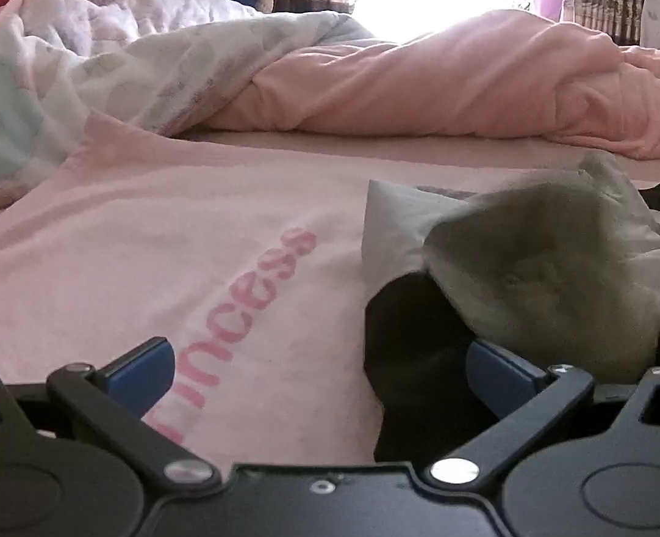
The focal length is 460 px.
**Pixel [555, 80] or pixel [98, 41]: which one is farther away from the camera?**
Pixel [98, 41] is further away.

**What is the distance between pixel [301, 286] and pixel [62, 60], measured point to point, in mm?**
Around 453 mm, point to point.

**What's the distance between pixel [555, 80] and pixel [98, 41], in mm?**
Around 686 mm.

